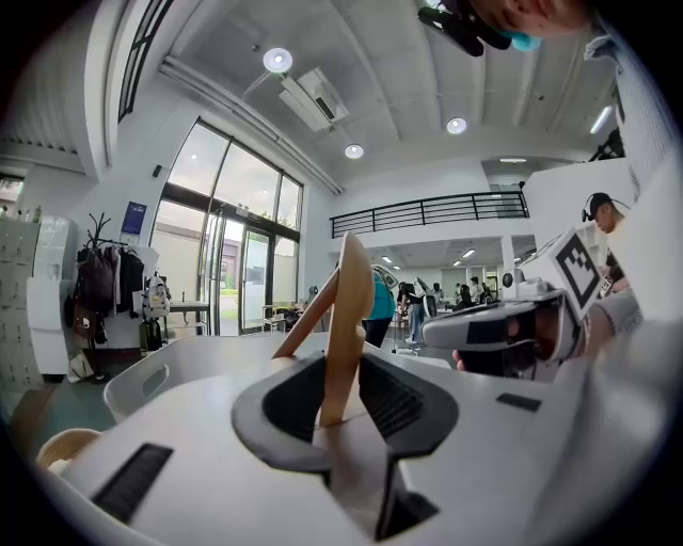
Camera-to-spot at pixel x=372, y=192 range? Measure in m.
About 5.19 m
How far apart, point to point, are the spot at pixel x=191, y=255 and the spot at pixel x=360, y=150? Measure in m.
About 4.95 m
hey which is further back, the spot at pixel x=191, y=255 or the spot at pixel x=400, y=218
The spot at pixel x=400, y=218
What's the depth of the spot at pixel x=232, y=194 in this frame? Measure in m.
About 3.01 m
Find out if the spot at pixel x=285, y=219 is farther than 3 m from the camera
Yes
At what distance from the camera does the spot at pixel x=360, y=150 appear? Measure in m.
About 4.03 m
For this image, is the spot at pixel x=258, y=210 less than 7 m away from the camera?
Yes
